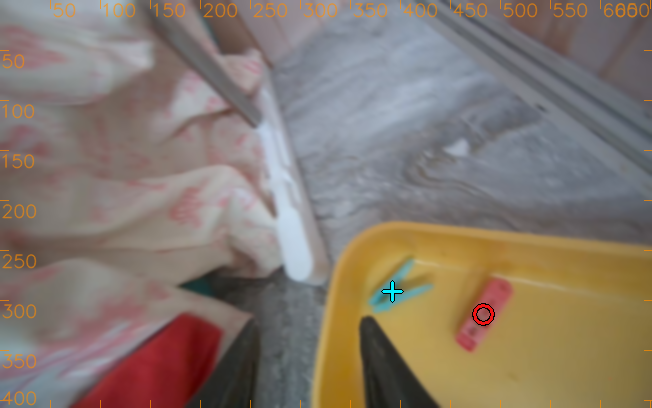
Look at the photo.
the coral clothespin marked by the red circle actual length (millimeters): 61
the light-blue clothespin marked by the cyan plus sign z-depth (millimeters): 214
